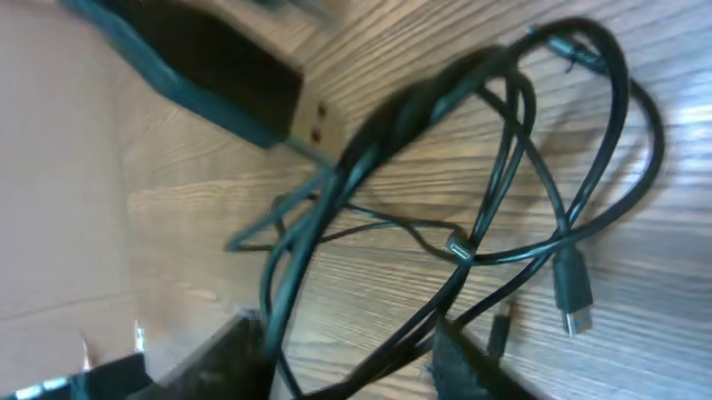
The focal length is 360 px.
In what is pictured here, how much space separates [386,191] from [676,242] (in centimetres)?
16.7

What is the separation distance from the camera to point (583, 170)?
0.592 feet

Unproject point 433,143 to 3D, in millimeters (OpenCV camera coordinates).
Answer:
(54, -36, 241)

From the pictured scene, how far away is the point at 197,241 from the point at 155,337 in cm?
36.6

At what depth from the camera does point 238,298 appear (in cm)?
46.3

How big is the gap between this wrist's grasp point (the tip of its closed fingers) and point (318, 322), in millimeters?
269

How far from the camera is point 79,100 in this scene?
805 millimetres

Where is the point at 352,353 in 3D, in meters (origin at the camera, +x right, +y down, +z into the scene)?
(-0.001, 0.137, 0.317)

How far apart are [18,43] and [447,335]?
40.43 inches

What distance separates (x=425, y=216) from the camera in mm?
250

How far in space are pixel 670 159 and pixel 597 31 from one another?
0.221 feet

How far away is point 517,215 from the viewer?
20.5 cm

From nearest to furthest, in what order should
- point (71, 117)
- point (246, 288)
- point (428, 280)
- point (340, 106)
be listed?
point (428, 280), point (340, 106), point (246, 288), point (71, 117)

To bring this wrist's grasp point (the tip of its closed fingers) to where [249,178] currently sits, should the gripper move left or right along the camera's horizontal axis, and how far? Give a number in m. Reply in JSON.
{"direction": "left", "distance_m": 0.119}

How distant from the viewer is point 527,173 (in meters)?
0.199

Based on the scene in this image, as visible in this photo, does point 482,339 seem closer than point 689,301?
No

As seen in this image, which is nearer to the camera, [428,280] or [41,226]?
[428,280]

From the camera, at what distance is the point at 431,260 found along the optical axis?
25.0 cm

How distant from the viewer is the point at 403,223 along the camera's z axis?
0.870 ft

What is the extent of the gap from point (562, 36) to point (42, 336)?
100.4 centimetres

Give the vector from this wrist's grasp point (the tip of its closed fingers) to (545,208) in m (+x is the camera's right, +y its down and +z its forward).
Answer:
(0.105, -0.029, 0.100)

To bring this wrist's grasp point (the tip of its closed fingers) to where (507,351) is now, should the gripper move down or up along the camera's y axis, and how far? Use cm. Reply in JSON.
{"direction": "down", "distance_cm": 5.8}

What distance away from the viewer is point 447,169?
0.235 meters

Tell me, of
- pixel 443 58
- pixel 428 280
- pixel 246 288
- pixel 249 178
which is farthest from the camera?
pixel 246 288

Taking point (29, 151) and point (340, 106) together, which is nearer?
point (340, 106)

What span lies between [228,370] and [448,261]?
19.6 centimetres

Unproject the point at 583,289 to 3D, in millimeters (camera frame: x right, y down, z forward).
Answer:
(114, 45, 177)
